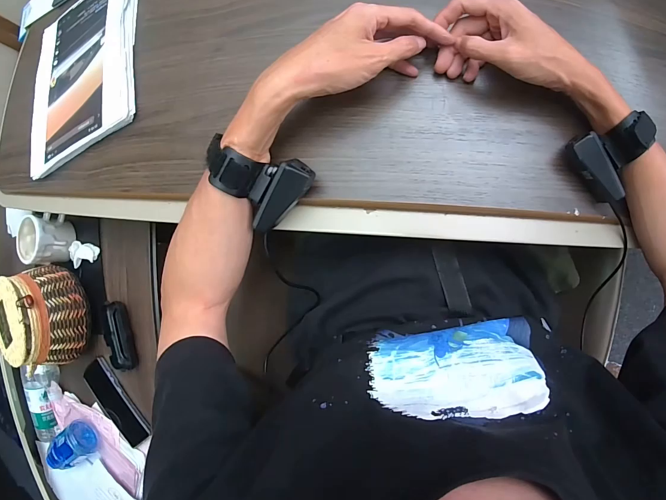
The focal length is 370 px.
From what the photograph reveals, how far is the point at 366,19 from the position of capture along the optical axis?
0.258m

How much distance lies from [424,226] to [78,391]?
2.245ft

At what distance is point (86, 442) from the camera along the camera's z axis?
51.0 centimetres

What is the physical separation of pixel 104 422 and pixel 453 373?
0.631 meters

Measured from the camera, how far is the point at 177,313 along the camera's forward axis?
0.336 m

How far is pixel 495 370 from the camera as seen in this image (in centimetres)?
27.4

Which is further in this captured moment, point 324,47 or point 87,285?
point 87,285

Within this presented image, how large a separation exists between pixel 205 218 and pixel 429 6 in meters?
0.328

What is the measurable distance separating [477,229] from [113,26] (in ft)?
1.800

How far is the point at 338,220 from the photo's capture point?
1.158ft

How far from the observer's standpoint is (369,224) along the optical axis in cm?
34.8

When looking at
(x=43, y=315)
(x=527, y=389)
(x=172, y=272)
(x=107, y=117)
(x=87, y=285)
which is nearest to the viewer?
(x=527, y=389)

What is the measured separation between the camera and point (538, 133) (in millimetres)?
306

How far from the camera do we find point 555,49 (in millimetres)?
235

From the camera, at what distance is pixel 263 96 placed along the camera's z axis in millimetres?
268

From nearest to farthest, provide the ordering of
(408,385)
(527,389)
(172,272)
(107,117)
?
1. (527,389)
2. (408,385)
3. (172,272)
4. (107,117)

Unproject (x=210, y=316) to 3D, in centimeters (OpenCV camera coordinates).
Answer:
(-12.0, 6.6, 34.4)

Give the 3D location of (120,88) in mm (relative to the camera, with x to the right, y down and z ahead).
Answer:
(-273, -202, 378)

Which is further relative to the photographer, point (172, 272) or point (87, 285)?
point (87, 285)

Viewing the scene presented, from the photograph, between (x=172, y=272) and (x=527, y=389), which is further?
(x=172, y=272)

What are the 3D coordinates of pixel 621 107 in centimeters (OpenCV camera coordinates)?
(25.4, -12.5, 23.2)

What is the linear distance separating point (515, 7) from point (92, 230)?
2.203 feet

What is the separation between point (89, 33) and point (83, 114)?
15.5 centimetres
